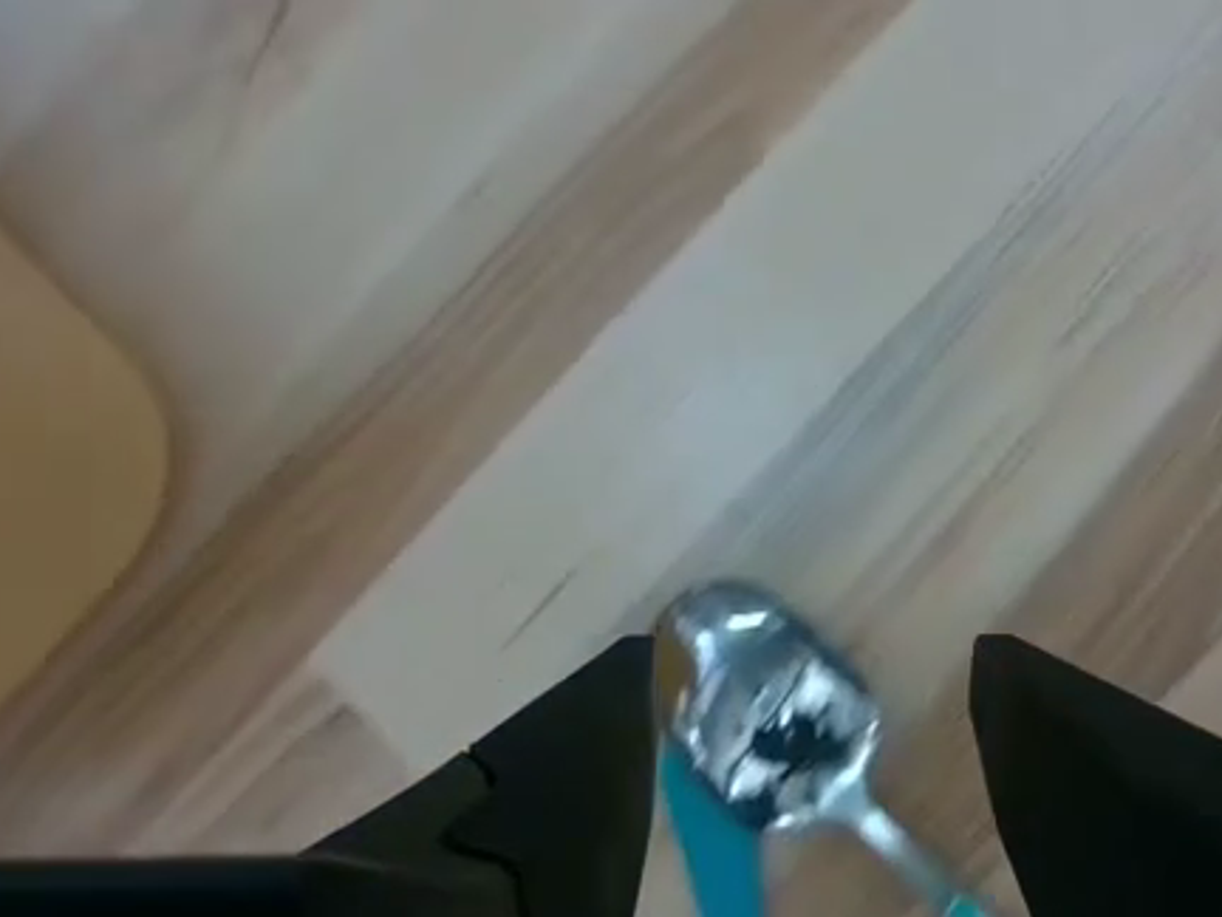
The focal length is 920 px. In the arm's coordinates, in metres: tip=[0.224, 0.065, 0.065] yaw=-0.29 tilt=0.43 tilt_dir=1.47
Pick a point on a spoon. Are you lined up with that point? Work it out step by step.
Spoon: pixel (765, 706)
Going straight down, the gripper lands at: (818, 640)
Error right in the picture ≈ -0.011 m
Error up in the picture ≈ -0.013 m
Picture right, in the arm's axes = (cos(yaw), sin(yaw)) = (cos(-0.29), sin(-0.29)) = (0.958, -0.286)
Picture up, in the arm's axes = (-sin(yaw), cos(yaw)) = (0.286, 0.958)
Move = error right * picture right + error up * picture up = -0.011 * (0.958, -0.286) + (-0.013) * (0.286, 0.958) = (-0.014, -0.009) m
Target = tip + move = (0.224, 0.065) + (-0.014, -0.009) = (0.210, 0.056) m
Length of the move = sqrt((-0.014)^2 + (-0.009)^2) = 0.017 m
Lined up (within 0.02 m)? 0.017 < 0.02, so yes
